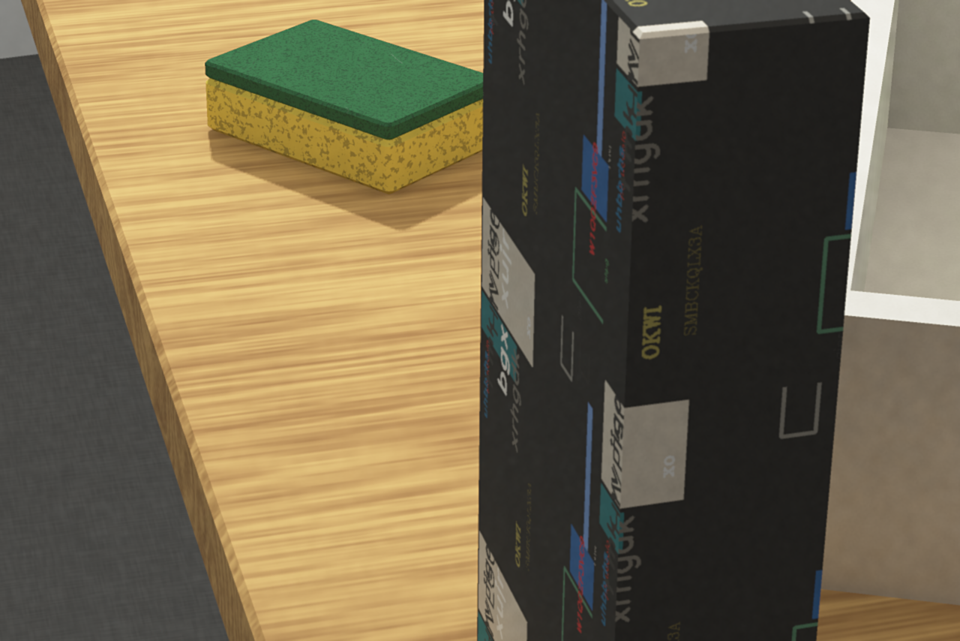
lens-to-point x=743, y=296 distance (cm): 43.6
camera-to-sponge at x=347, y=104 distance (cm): 81.0
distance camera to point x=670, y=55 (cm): 41.1
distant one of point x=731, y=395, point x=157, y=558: point x=157, y=558
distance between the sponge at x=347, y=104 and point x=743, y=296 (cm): 39.0
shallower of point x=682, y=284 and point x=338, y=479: point x=682, y=284
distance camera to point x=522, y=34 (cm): 47.6
